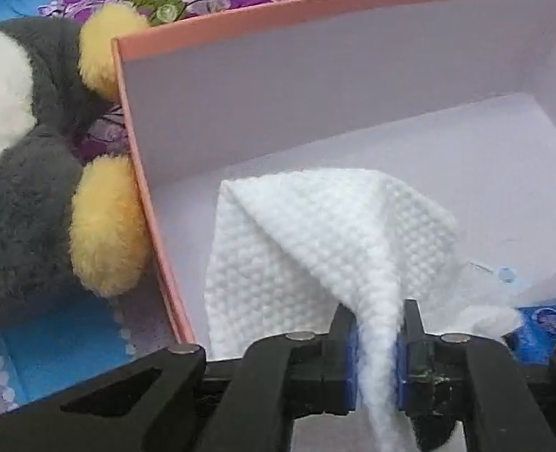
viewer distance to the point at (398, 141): 34.5 centimetres
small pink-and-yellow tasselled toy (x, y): Small pink-and-yellow tasselled toy not found
